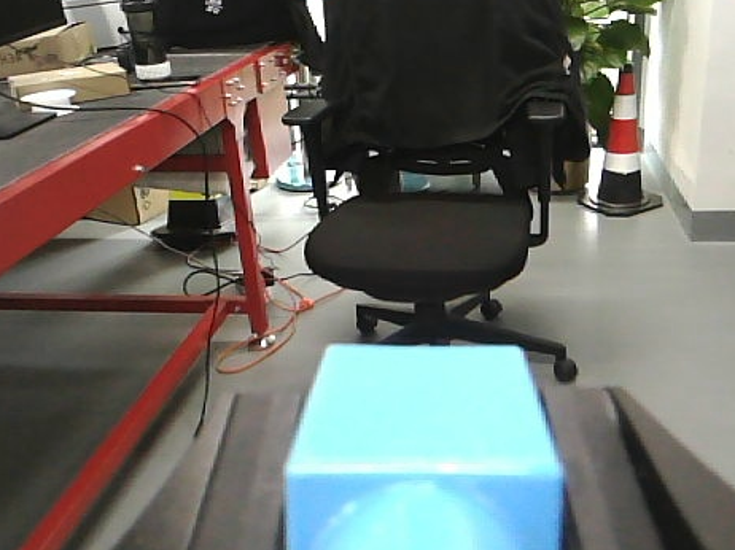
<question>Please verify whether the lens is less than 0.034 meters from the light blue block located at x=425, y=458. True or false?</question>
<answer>false</answer>
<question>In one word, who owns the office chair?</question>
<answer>Unknown</answer>
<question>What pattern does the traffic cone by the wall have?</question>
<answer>It has horizontal bands, alternating between a bright reddish-orange and white.</answer>
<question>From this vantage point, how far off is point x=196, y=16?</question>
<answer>2.19 meters</answer>
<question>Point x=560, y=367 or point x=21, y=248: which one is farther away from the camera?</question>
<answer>point x=560, y=367</answer>
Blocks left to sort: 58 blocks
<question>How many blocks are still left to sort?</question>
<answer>There are 58 blocks left to sort.</answer>
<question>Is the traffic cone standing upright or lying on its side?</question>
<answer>Standing upright</answer>
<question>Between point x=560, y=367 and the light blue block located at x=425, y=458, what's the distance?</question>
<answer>1.90 meters</answer>
